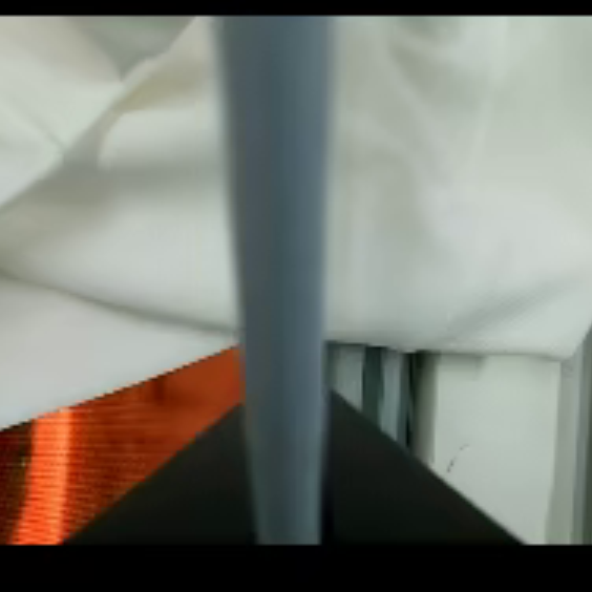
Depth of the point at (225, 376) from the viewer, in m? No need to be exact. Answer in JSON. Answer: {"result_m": 0.27}
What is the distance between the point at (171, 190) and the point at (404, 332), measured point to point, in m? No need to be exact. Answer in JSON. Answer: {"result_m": 0.10}
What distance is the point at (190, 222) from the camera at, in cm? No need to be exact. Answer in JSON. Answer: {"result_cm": 25}
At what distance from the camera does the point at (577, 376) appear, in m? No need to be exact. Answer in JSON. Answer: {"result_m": 0.33}
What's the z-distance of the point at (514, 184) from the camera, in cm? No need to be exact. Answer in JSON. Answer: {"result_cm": 28}
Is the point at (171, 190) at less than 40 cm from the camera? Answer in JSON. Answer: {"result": true}
